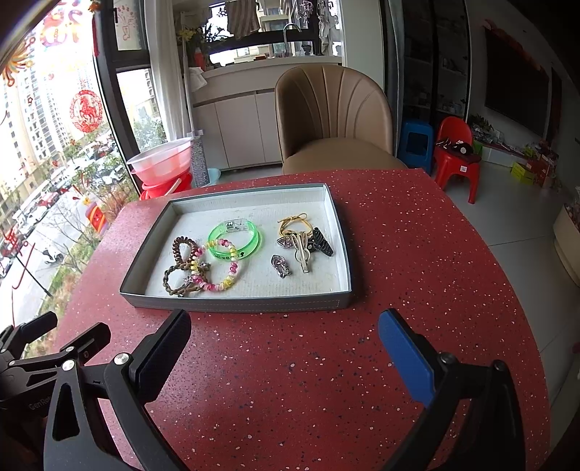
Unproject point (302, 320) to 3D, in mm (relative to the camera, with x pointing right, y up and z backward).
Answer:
(20, -78, -231)

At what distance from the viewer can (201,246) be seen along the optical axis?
1.059ft

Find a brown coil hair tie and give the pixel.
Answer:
(178, 250)

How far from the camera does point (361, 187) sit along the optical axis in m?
0.404

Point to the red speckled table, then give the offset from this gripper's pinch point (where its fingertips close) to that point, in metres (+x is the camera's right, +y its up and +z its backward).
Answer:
[290,362], offset (0.005, -0.077, -0.069)

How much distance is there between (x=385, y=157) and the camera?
2.561 feet

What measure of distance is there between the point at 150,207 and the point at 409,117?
1.943m

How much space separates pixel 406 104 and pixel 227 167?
1.604 metres

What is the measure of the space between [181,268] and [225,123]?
1.438 meters

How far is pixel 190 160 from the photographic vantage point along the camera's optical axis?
1064 mm

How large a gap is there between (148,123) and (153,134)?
9.8cm

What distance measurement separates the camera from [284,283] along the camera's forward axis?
0.264m

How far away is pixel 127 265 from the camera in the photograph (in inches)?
12.48

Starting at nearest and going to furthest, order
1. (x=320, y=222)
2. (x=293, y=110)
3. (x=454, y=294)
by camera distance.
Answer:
(x=454, y=294), (x=320, y=222), (x=293, y=110)

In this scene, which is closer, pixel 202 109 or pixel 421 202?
pixel 421 202

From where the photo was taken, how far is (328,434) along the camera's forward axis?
14.3cm

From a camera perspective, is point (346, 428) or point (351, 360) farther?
point (351, 360)

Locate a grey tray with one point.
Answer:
(236, 303)

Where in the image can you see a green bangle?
(256,241)

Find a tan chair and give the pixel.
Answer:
(334, 120)

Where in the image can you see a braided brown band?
[168,283]

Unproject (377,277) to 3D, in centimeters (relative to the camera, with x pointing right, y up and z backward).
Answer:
(11.6, -3.8, -25.8)

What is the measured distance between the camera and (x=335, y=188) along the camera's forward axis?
0.408m
